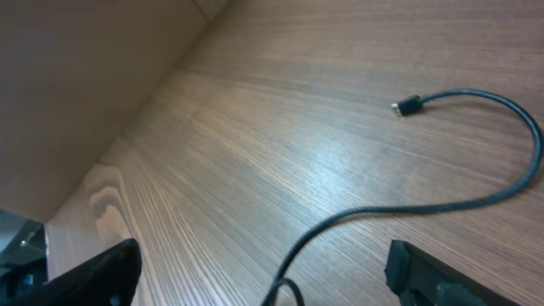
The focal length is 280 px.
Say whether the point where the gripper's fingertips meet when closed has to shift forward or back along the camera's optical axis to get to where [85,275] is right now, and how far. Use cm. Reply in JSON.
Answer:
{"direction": "back", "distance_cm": 2.9}

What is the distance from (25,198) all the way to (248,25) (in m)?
0.66

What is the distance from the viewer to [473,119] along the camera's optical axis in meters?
0.26

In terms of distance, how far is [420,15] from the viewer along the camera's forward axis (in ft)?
1.19

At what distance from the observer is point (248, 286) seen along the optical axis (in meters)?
0.30

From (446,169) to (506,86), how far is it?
0.10m

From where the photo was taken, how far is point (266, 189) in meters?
0.35

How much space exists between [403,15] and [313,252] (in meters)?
0.34

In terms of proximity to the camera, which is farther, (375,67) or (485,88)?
(375,67)

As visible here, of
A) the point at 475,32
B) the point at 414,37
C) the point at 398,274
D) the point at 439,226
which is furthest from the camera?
the point at 414,37

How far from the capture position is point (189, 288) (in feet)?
1.12

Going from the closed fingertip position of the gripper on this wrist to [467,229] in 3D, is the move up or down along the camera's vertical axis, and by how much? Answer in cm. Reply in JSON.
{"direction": "down", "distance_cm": 2.8}

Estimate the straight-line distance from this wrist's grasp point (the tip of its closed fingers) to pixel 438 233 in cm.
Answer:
19.9

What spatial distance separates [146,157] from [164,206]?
161 millimetres

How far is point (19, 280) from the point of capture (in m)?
1.73

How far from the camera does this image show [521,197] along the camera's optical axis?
213 mm

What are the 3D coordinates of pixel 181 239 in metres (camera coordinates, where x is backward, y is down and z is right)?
(-0.393, 0.124, -0.125)

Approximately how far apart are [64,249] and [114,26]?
503 millimetres

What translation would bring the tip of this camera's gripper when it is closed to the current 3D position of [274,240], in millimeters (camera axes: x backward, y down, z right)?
(-216, 65, 7)

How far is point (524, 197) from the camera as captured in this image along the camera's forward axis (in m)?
0.21

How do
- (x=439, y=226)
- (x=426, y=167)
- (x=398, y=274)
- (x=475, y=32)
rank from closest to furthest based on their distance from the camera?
(x=398, y=274) < (x=439, y=226) < (x=426, y=167) < (x=475, y=32)

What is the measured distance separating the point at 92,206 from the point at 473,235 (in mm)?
668

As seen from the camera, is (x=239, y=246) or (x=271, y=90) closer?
(x=239, y=246)

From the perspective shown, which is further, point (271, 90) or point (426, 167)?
point (271, 90)

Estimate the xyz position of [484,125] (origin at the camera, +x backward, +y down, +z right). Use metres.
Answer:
(-0.253, -0.025, 0.199)

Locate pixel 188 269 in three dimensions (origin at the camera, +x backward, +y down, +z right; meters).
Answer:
(-0.358, 0.153, -0.105)

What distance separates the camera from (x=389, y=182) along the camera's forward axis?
0.27 meters
